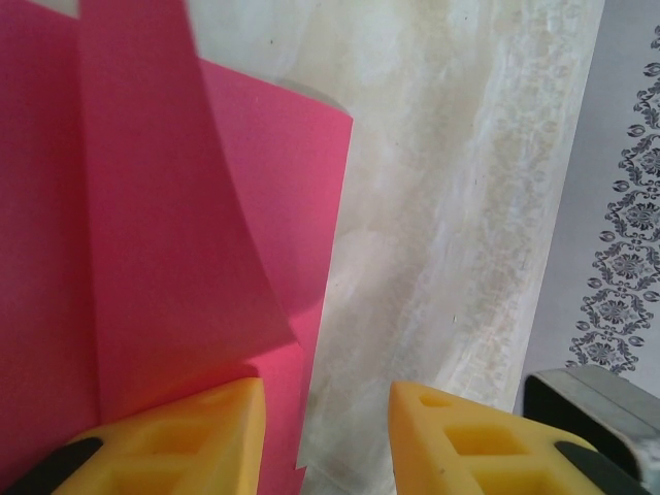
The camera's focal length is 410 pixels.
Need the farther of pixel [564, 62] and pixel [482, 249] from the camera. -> Pixel [564, 62]
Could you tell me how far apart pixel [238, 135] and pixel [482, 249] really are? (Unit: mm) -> Approx. 185 mm
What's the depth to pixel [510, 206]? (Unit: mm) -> Approx. 254 mm
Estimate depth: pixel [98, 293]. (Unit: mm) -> Approx. 61 mm
